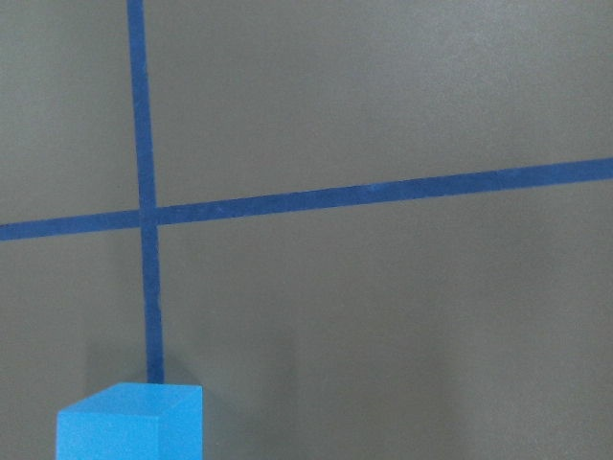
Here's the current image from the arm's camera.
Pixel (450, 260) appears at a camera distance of 217 mm.
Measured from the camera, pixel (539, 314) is 208 mm away.
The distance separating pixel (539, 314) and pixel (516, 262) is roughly 27 mm.
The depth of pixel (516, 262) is 212 mm.
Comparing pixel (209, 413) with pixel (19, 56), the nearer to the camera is pixel (209, 413).
